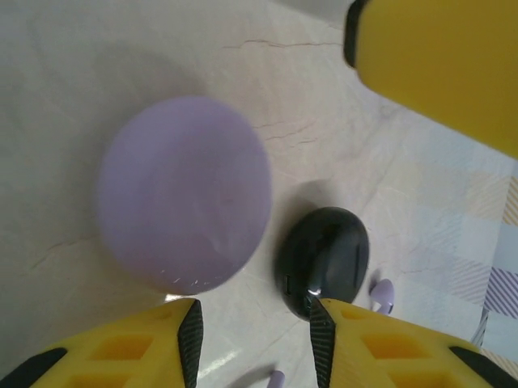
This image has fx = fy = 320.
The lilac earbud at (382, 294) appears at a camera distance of 20.5 cm.
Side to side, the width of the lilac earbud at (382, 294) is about 1.5 cm.
